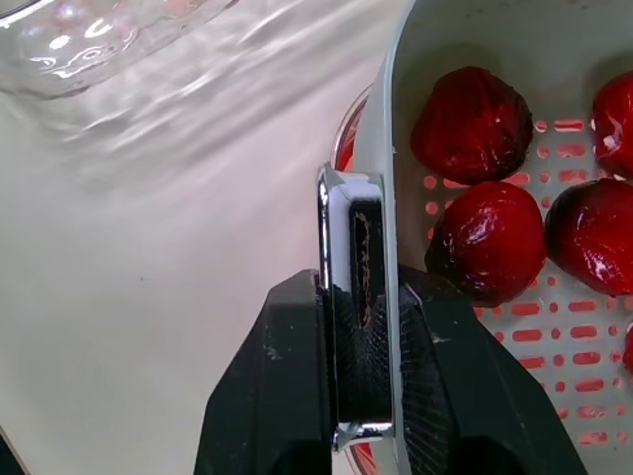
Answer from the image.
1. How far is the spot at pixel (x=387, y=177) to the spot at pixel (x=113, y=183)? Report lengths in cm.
16.5 cm
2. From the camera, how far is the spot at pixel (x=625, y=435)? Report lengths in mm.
148 mm
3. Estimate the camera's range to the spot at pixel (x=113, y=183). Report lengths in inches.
8.4 in
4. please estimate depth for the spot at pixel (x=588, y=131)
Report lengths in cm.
14.8 cm
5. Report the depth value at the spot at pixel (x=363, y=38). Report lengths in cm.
22.8 cm
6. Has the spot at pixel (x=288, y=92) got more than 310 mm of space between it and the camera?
nope
